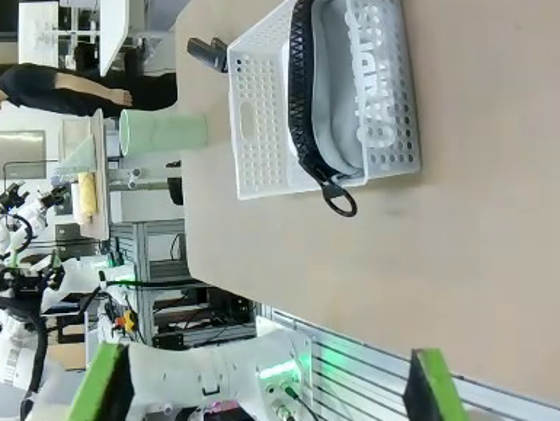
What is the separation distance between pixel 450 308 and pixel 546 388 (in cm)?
14.9

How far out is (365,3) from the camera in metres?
0.472

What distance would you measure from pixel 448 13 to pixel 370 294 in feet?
1.238

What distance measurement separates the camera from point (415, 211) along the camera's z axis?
58.0 cm

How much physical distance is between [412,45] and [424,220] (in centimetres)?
18.6

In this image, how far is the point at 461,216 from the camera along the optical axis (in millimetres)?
507

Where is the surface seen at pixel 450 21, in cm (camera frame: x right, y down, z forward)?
(16.3, -17.6, 46.3)

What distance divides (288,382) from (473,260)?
489 mm

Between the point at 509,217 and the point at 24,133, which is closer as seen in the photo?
the point at 509,217

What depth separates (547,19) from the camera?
35.9cm

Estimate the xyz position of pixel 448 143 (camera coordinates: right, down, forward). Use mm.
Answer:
(166, -64, 500)

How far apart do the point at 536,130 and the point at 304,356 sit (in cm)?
60.3

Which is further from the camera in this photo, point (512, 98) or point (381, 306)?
point (381, 306)

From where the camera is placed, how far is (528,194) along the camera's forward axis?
0.418 m

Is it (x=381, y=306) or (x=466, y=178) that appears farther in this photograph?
(x=381, y=306)

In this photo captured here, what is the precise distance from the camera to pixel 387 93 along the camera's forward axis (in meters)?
0.487

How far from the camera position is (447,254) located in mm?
535

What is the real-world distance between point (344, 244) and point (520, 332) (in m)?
0.336

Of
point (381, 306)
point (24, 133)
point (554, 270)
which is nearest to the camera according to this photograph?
point (554, 270)

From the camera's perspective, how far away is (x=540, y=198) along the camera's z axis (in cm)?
40.7

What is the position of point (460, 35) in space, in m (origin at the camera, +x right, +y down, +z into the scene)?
(0.169, -0.159, 0.455)

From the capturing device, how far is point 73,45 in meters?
3.343

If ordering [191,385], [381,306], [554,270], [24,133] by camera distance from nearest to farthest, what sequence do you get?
1. [554,270]
2. [381,306]
3. [191,385]
4. [24,133]
